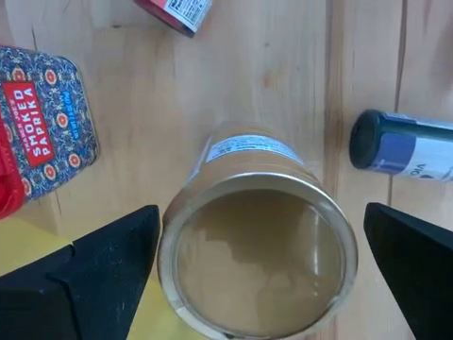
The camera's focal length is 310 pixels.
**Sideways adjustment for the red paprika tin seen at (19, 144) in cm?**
9.9cm left.

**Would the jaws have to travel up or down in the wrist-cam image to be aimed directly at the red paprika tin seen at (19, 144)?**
Up.

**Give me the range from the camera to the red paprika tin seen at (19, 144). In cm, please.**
Roughly 12.1cm.

